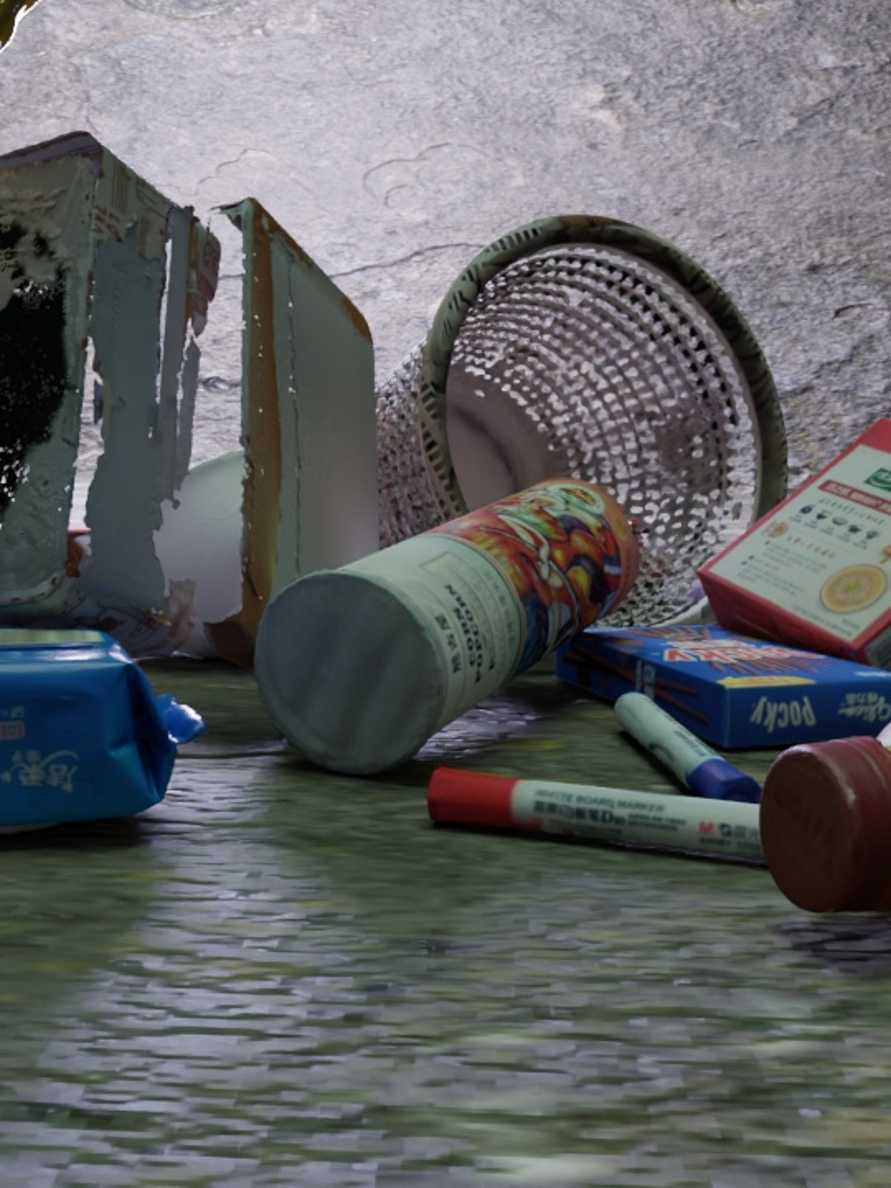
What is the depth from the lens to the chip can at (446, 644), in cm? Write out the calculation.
Edges: (264, 704), (638, 556)
Physical size across the line of sight ≈ 15.9 cm
Size in the image = sqrt((638 - 264)^2 + (704 - 556)^2) = 402 px
Focal length ≈ 1510 px
Depth = focal length * physical size / size in the image = 1510 * 15.9 / 402 = 59.7 cm
